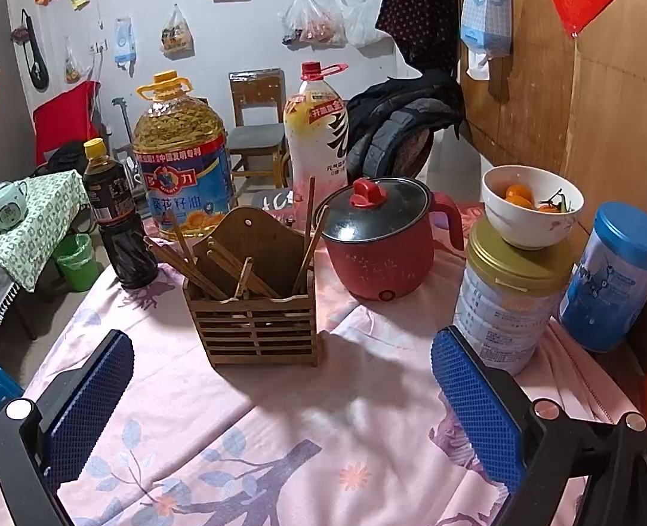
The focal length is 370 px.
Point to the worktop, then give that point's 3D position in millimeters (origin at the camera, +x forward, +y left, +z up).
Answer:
(282, 473), at (345, 37, -226)

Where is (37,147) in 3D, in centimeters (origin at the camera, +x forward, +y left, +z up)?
(211.7, 221.1, 85.7)

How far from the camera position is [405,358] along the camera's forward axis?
462 millimetres

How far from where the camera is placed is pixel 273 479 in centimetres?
33.9

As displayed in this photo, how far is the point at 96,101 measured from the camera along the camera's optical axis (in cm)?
228.6

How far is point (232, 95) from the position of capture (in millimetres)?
2335

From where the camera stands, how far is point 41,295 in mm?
1653

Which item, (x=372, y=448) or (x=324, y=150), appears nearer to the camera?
(x=372, y=448)

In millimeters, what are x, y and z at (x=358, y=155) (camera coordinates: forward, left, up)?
(1088, -111, 326)

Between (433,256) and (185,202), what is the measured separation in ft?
1.397

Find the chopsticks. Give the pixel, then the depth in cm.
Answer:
[187,268], 37.6 cm

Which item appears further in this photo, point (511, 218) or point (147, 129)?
point (147, 129)

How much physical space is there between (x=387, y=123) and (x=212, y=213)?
648 mm

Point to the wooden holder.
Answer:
[255, 318]

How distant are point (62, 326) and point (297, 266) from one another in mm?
1691

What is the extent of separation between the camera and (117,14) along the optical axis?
190.0cm

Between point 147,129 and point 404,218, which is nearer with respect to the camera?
point 404,218

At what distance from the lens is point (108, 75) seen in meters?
2.179

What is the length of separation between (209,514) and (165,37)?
2.688 meters

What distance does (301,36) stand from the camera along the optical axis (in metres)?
2.060
